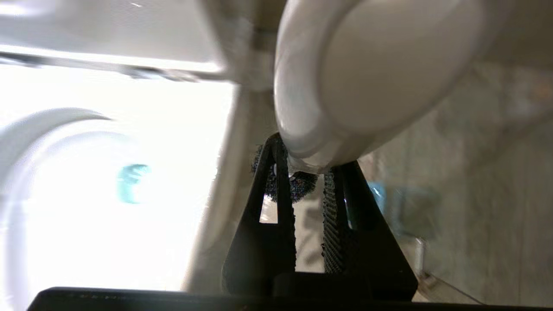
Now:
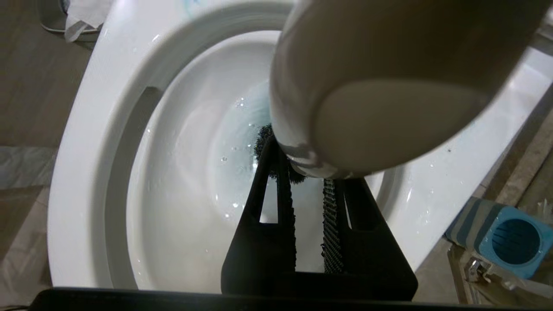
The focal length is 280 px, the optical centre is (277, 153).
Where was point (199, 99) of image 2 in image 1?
[46, 191]
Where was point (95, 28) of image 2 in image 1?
out of view
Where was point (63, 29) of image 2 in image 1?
out of view
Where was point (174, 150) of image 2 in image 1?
[38, 236]
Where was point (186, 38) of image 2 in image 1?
out of view
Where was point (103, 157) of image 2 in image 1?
out of view
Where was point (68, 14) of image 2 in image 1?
out of view
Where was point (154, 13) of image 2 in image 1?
out of view
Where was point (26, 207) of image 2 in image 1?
out of view
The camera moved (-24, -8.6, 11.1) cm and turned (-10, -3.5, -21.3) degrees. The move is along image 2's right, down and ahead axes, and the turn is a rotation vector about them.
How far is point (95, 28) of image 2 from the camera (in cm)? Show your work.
Same point in image 1: out of view, so can't triangulate
Depth ≈ 37.1 cm
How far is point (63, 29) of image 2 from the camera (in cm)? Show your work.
Same point in image 1: out of view, so can't triangulate
Depth ≈ 39.5 cm
